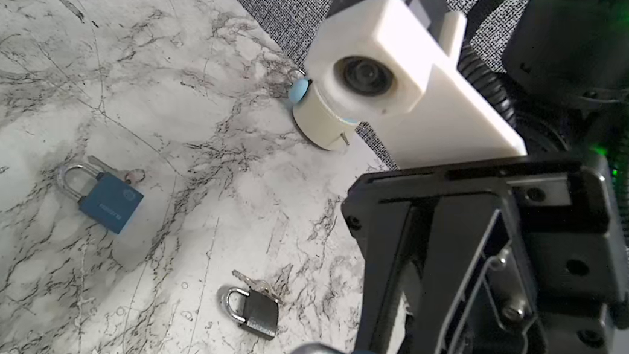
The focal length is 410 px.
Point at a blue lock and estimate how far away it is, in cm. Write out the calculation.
Location: (110, 203)
Edges: (67, 164), (129, 217)
Apparent span = sqrt((129 - 67)^2 + (217 - 164)^2) = 82 px
Actual span: about 6.4 cm
Depth = focal length * actual span / apparent span = 410 * 6.4 / 82 = 32.0 cm
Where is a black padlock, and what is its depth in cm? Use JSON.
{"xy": [255, 319], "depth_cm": 33.1}
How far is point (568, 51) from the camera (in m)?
0.174
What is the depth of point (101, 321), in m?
0.273
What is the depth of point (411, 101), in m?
0.128
